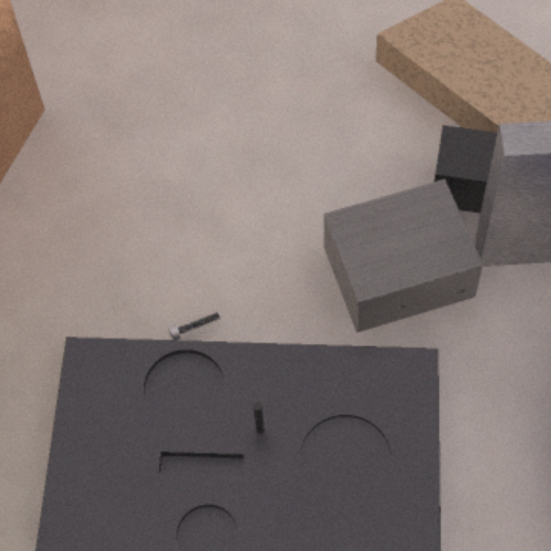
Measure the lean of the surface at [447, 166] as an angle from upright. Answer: About 90 degrees
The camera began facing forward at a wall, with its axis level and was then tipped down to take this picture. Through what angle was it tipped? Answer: About 61 degrees
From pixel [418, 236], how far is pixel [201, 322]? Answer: About 14 cm
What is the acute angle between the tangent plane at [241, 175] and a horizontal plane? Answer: About 0 degrees
